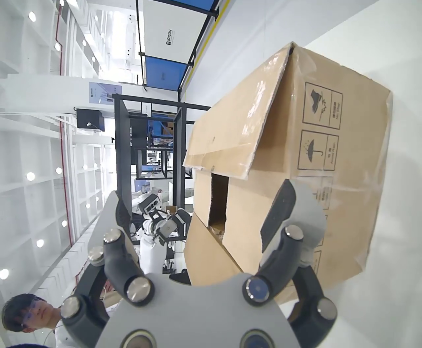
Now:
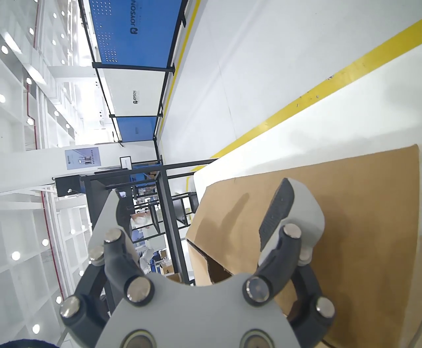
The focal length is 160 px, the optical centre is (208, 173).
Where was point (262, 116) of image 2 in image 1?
hidden
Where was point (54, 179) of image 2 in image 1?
[75, 109]
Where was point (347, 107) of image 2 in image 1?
[325, 41]
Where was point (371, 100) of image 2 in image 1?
[338, 36]
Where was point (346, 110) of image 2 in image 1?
[324, 44]
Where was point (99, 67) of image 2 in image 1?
out of view
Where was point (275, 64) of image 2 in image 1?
[317, 29]
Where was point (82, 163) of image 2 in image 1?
[104, 100]
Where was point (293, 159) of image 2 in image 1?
hidden
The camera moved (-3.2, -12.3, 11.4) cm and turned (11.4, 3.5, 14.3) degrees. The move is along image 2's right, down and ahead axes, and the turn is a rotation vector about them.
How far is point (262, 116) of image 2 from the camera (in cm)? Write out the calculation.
In image 1: hidden, so can't triangulate
Depth ~ 101.9 cm
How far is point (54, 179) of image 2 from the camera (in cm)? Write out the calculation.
In image 1: (75, 109)
Lens distortion: too large to triangulate
Depth ~ 301.4 cm
